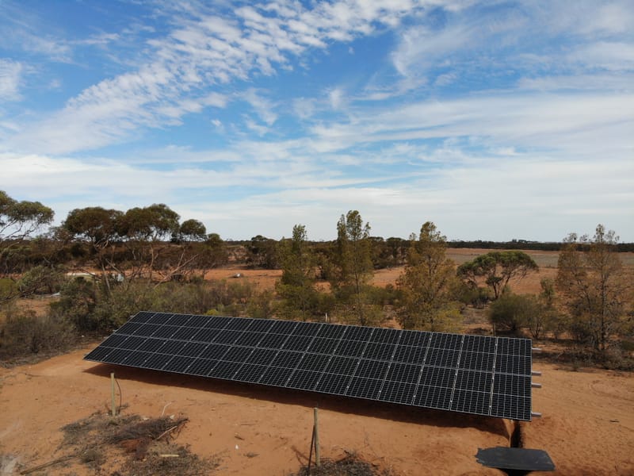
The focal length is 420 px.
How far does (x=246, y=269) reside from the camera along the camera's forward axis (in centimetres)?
6091

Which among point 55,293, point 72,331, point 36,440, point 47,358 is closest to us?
point 36,440

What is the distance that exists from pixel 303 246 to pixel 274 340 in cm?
767

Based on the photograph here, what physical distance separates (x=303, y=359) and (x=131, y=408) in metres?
4.51

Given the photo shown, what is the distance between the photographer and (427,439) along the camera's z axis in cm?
876

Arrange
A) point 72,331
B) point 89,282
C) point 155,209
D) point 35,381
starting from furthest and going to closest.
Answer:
point 155,209
point 89,282
point 72,331
point 35,381

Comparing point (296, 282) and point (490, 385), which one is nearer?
point (490, 385)

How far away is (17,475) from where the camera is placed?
7.68m

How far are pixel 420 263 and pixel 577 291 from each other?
6944mm

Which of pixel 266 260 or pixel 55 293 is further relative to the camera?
pixel 266 260

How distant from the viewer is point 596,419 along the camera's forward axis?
10211 mm

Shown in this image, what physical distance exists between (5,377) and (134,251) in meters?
14.7

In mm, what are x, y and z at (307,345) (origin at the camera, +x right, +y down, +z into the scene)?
(-282, 3053, 12047)

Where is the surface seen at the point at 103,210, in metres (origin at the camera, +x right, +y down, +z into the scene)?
(-12.19, -1.56, 24.19)

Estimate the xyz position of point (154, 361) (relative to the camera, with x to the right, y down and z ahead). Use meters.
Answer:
(-4.86, 3.67, 12.63)

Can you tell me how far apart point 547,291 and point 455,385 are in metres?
17.3

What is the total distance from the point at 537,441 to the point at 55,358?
1576cm

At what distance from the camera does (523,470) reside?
23.3 ft

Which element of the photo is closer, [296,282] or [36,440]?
[36,440]

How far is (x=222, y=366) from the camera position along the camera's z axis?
38.7 feet

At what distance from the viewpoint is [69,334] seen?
57.6 ft

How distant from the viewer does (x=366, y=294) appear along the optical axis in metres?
18.3

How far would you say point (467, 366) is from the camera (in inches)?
402
